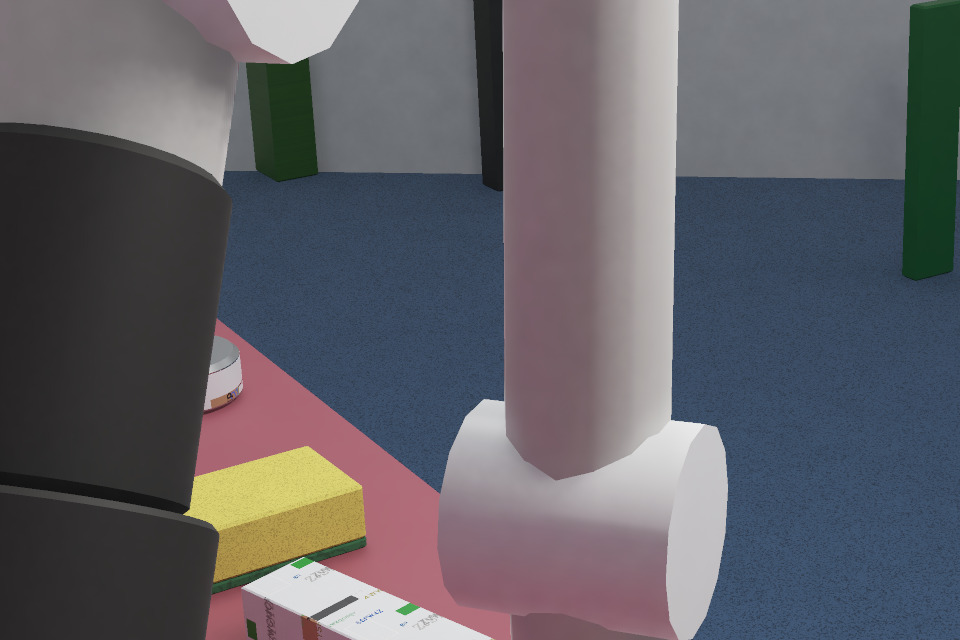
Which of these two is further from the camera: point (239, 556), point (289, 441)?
Point (289, 441) is further.
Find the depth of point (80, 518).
Close to 353 mm.
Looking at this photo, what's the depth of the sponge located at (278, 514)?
1052 mm, roughly.
